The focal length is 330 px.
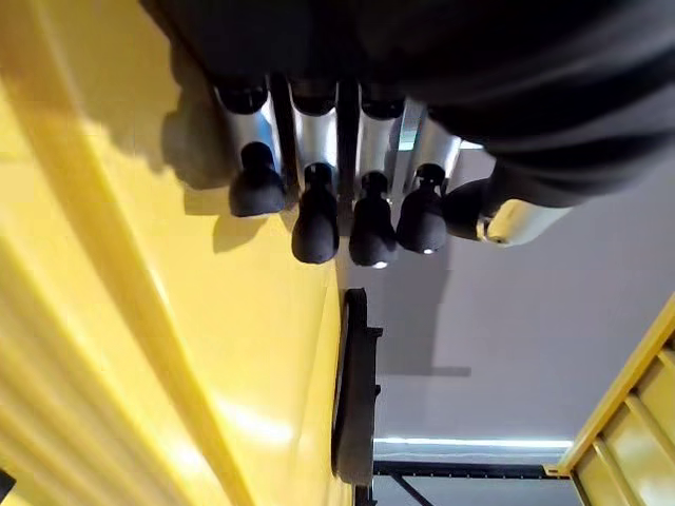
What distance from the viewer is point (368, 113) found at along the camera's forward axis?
85mm

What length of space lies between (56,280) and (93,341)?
0.014m

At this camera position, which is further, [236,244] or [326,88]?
[236,244]

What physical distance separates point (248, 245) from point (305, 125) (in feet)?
0.174

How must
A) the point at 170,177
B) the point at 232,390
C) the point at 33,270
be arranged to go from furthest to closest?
the point at 232,390, the point at 170,177, the point at 33,270

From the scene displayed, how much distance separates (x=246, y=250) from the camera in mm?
124

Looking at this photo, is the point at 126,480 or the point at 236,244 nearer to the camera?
the point at 126,480

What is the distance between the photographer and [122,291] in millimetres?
68

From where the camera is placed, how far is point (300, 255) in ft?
0.330

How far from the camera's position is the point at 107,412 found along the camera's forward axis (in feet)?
0.227

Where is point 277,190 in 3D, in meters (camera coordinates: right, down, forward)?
(-0.019, -0.023, 0.091)

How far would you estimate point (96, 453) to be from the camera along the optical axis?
7.5 cm

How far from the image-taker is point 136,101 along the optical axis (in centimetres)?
6.5

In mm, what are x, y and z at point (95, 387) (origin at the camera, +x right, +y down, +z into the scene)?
(-50, 23, 65)

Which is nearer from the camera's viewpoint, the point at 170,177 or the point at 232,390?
the point at 170,177

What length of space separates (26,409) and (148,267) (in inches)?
1.41

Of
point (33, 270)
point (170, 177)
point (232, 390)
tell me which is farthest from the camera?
point (232, 390)

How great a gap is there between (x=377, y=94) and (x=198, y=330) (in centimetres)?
7.6

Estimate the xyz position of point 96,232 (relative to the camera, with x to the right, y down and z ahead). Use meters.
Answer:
(-0.046, -0.008, 0.061)

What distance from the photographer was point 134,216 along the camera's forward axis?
0.218ft

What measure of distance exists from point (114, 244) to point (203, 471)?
0.239 feet

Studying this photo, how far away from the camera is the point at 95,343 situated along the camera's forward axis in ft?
0.206
